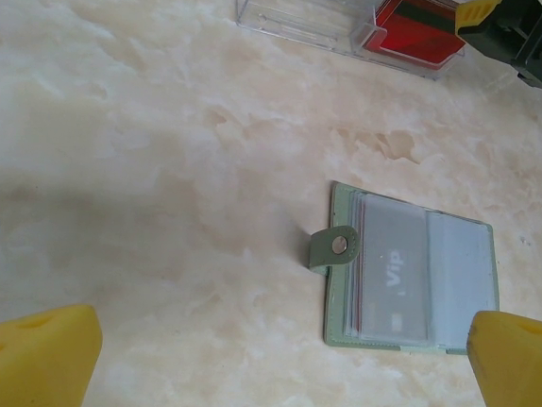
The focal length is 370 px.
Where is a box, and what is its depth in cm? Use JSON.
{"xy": [307, 4], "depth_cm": 29.2}
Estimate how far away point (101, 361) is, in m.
0.171
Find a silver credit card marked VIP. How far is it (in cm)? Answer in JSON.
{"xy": [394, 278], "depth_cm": 24.9}
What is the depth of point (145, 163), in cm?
20.4
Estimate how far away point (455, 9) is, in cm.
28.0
